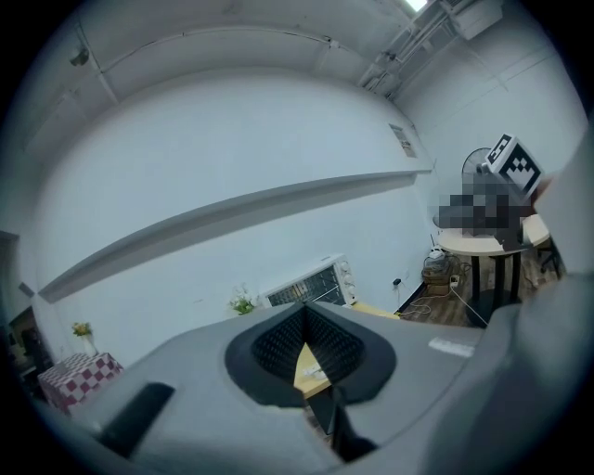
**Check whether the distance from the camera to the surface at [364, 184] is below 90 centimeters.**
no

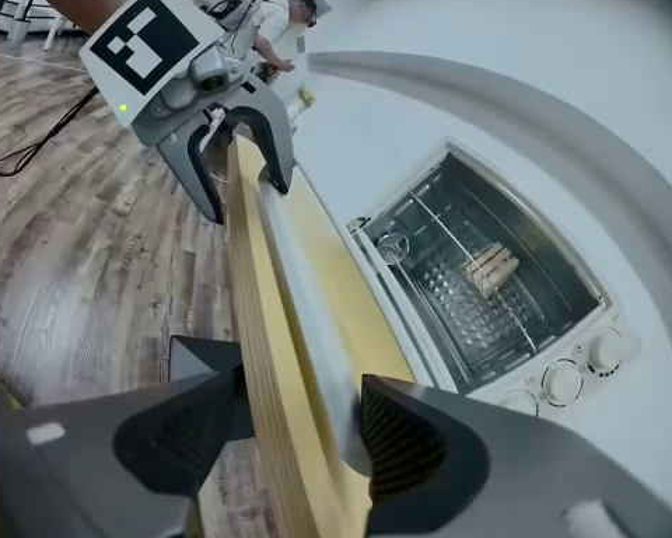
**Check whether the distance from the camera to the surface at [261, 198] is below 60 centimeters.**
yes

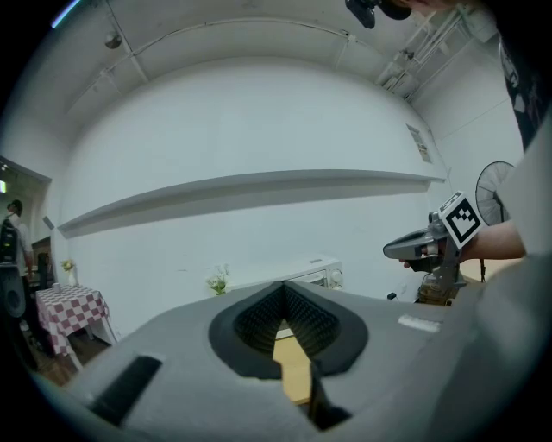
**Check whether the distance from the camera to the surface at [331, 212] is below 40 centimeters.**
no

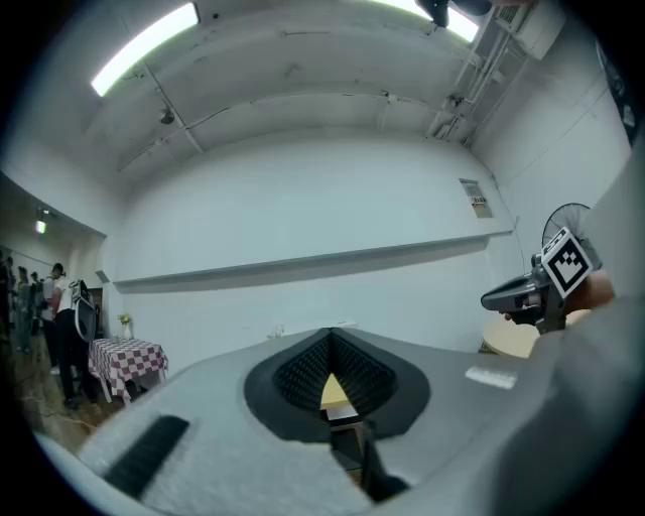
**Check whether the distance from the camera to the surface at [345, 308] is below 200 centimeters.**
yes

